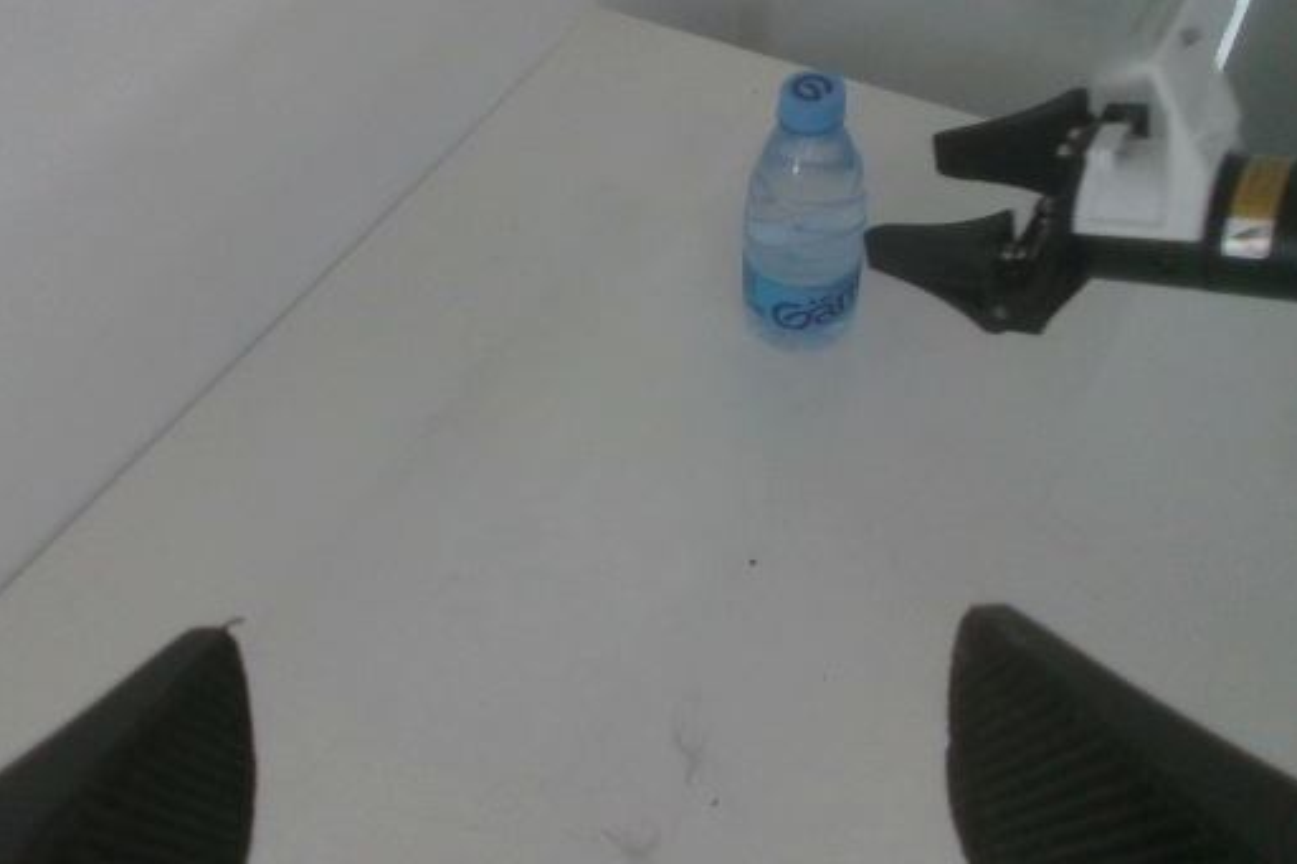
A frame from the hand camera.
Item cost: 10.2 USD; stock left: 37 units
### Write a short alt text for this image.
A robot gripper beside a blue-capped water bottle on a white surface.

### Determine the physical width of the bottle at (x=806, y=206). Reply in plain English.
2.4 inches or so.

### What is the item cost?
10.2 USD

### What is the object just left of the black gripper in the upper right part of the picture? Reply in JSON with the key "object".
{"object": "water bottle"}

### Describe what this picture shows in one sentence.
A small plastic water bottle with a blue cap stands on a white surface next to a black and white robot gripper, with two dark gripper fingers visible at the bottom corners.

